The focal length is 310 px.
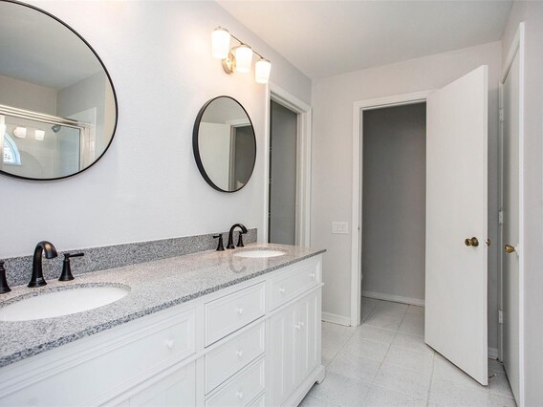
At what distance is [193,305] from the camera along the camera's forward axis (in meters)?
1.05

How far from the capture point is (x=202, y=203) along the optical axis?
1859 millimetres

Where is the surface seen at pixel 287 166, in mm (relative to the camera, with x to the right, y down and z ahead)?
(171, -402, 3372)

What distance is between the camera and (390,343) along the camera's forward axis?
102 inches

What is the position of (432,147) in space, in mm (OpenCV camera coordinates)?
(1297, -451, 2503)

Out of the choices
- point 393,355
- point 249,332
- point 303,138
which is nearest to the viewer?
point 249,332

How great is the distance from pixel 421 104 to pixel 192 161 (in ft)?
9.87

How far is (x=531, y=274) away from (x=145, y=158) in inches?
76.0

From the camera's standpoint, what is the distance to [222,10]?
2.03 m

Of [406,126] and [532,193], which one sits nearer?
[532,193]

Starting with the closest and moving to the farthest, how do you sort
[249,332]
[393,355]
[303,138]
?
1. [249,332]
2. [393,355]
3. [303,138]

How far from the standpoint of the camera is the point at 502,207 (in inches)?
90.2

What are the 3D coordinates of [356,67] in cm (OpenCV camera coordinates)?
(80, -129, 293)

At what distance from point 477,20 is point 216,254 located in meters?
2.38

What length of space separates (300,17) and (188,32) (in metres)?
0.82

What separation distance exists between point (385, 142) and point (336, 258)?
1.69 meters

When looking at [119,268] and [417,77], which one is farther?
[417,77]

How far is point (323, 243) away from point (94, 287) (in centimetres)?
236

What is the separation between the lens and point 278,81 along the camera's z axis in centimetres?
267

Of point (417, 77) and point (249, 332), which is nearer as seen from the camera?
point (249, 332)

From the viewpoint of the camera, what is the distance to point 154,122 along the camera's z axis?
156 centimetres

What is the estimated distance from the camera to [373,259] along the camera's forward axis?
394cm

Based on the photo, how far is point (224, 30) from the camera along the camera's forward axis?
1804 millimetres
